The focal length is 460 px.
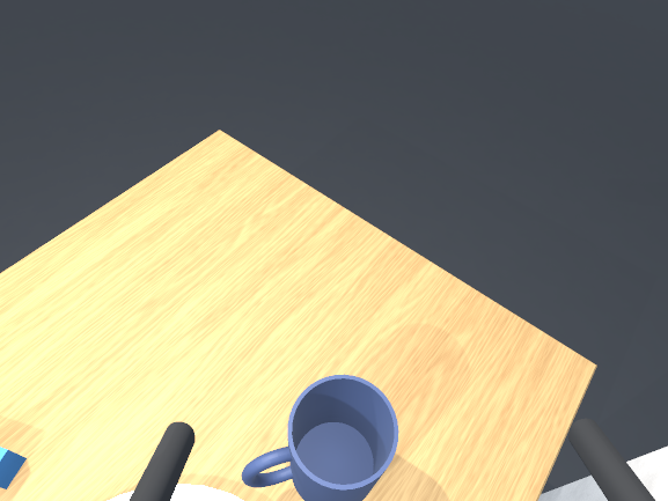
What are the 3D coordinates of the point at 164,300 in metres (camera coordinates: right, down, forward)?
(-0.179, 0.053, 0.494)

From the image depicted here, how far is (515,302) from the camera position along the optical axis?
1.423 metres

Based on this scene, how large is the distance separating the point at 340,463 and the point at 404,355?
0.123 metres

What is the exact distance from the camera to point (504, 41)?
7.678ft

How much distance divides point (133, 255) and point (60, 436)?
196 mm

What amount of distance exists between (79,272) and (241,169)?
22.8 centimetres

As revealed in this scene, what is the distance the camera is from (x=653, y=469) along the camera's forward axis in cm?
50.3

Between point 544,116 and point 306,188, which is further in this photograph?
point 544,116

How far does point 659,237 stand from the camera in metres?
1.617

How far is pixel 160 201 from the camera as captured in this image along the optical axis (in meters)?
0.573

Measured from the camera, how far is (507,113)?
1.985m

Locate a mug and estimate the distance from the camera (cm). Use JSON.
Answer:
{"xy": [332, 444], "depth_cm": 41.3}

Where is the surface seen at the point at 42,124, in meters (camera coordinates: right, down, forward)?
(-1.094, -0.473, 1.765)

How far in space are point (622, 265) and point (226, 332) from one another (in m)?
1.513

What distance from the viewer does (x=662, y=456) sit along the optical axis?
501 mm

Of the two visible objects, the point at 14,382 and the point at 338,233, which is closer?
the point at 14,382

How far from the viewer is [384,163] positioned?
1.754 metres

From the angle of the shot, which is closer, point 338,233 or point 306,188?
point 338,233
